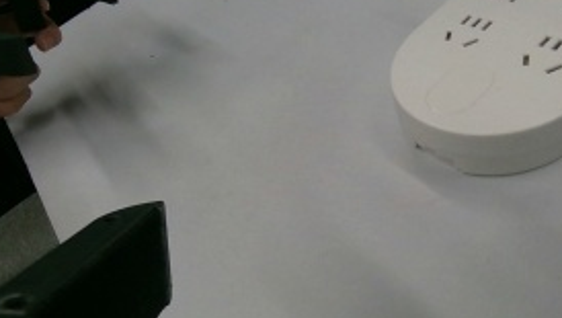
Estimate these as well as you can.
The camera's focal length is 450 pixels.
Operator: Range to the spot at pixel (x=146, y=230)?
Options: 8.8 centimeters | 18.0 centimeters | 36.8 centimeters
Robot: 8.8 centimeters
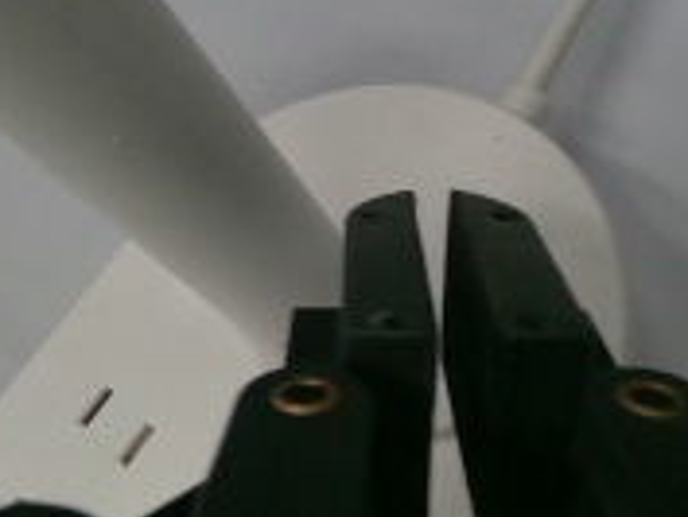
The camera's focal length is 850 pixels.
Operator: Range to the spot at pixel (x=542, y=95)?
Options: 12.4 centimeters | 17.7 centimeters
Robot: 17.7 centimeters
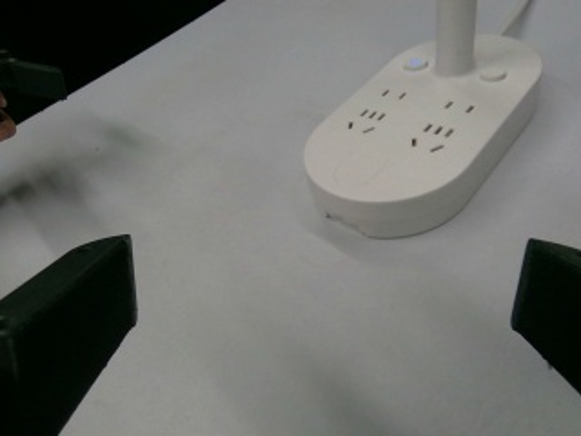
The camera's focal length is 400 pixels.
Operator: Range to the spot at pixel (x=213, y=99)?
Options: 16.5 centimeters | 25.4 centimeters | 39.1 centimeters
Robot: 39.1 centimeters
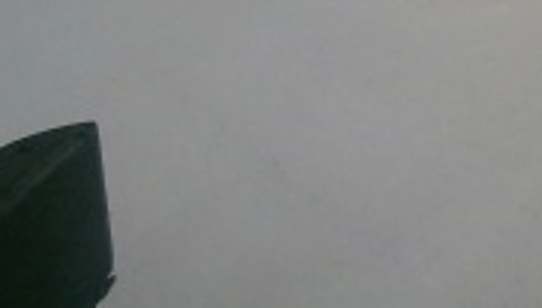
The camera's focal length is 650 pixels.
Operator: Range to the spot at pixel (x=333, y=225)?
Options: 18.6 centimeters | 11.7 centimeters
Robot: 18.6 centimeters
